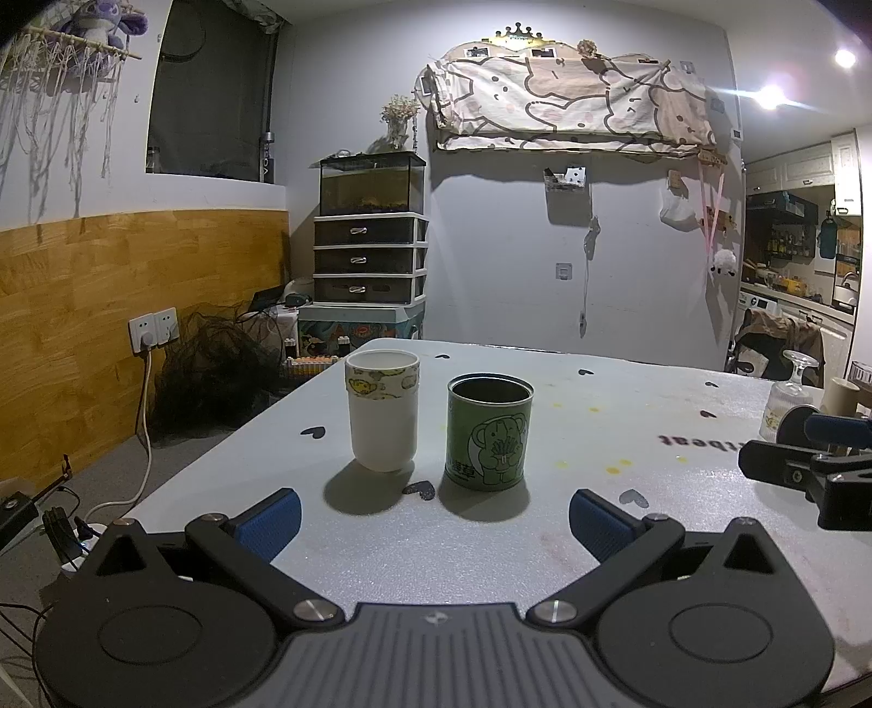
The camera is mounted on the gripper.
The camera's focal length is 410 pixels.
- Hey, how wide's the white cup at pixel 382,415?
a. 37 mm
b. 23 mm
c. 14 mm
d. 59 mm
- d. 59 mm
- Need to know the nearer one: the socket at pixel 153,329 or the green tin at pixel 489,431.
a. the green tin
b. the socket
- a. the green tin
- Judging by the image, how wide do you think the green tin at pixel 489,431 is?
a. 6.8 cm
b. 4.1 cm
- a. 6.8 cm
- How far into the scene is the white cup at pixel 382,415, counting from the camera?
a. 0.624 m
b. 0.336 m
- b. 0.336 m
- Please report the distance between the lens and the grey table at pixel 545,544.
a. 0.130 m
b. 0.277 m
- b. 0.277 m
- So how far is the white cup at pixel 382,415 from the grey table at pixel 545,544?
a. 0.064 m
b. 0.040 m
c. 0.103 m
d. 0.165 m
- d. 0.165 m
